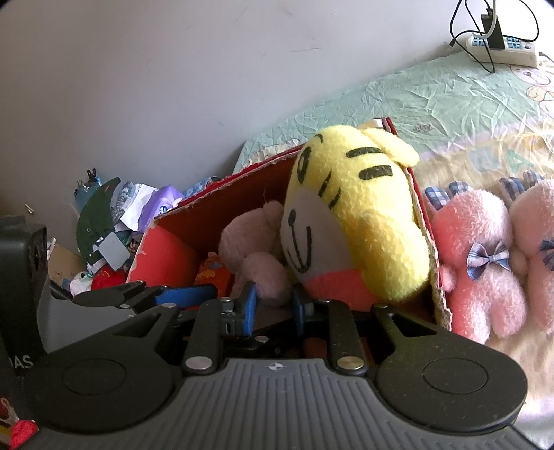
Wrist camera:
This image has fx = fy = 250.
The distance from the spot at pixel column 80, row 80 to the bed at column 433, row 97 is 88.6 centimetres.
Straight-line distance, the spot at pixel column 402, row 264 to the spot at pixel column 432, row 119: 33.9 centimetres.
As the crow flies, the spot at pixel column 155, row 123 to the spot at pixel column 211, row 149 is 18.3 centimetres.
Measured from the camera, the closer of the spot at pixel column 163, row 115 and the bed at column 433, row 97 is the bed at column 433, row 97.
